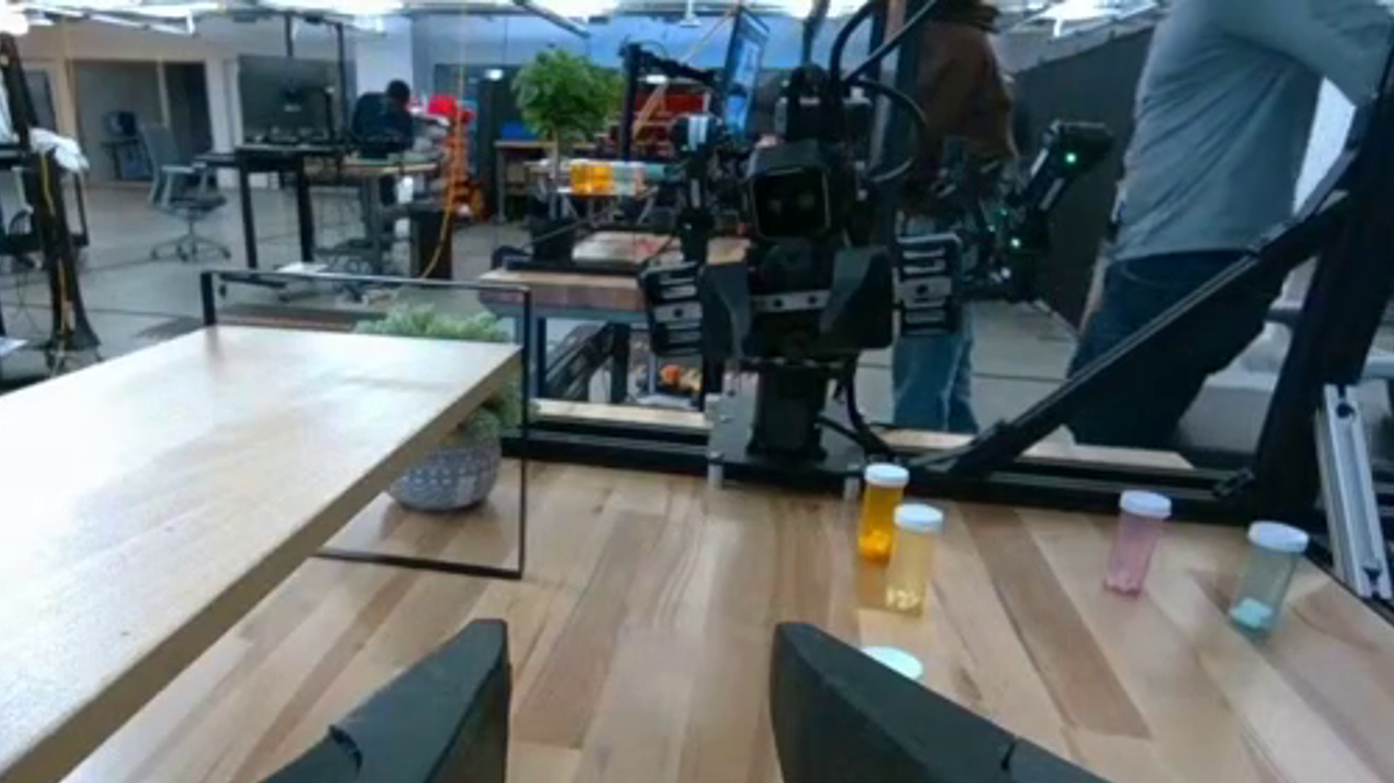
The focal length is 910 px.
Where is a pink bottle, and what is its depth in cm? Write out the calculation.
Position in the image: (1141, 502)
Edge pixels: (1127, 595), (1148, 494)
Size in pixels = sqrt((1148 - 1127)^2 + (595 - 494)^2) = 103 px
Physical size: about 6.5 cm
Distance = focal length * physical size / size in pixels = 910 * 6.5 / 103 = 57.4 cm
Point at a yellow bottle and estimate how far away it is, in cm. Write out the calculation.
Position in the image: (887, 477)
Edge pixels: (877, 562), (887, 467)
Size in pixels = sqrt((887 - 877)^2 + (562 - 467)^2) = 96 px
Physical size: about 6.5 cm
Distance = focal length * physical size / size in pixels = 910 * 6.5 / 96 = 61.6 cm
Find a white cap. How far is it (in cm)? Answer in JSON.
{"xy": [1278, 539], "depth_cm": 51.2}
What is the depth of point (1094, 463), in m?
0.74
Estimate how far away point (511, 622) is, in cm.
51.8
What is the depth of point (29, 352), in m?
3.75
